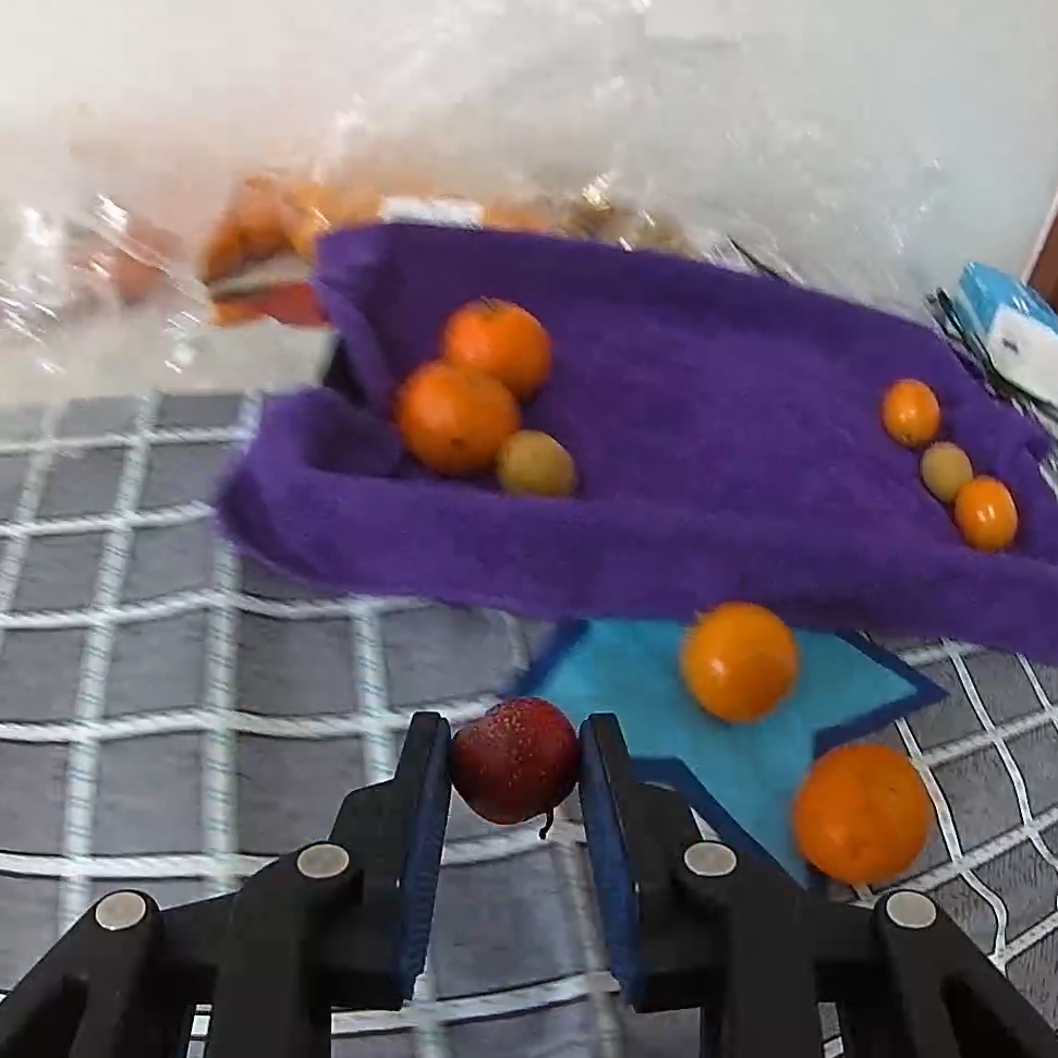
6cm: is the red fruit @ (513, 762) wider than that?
No
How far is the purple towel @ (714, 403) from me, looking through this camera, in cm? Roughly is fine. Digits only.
29
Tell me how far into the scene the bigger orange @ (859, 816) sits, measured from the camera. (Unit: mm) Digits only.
142
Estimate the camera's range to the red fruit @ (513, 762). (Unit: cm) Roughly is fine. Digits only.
11
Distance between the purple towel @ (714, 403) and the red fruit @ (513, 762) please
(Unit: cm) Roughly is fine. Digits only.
23
